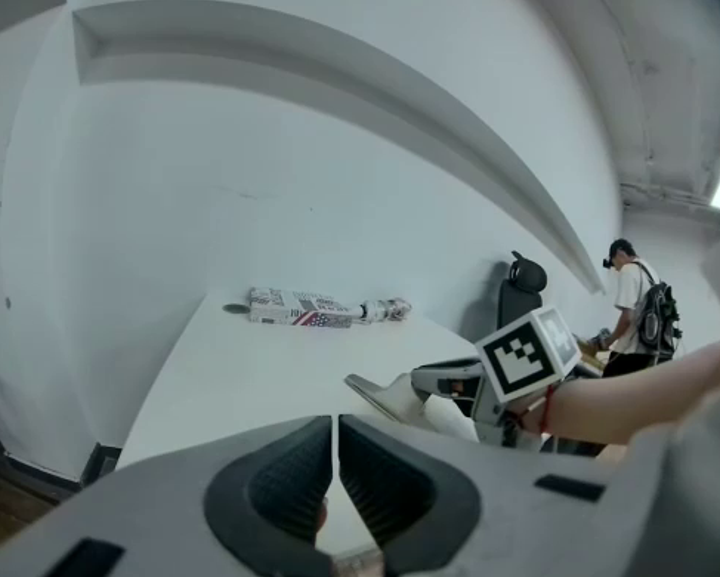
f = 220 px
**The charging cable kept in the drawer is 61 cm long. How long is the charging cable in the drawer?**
The charging cable is 61 cm long.

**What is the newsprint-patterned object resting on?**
It is resting on a plain tabletop against a wall.

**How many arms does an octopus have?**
An octopus has eight arms.

**How far off is the spot at pixel 274,148 from whoever took this picture?**
around 20.3 inches

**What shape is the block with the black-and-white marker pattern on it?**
It is shaped like a cube.

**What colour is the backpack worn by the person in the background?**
Mostly black

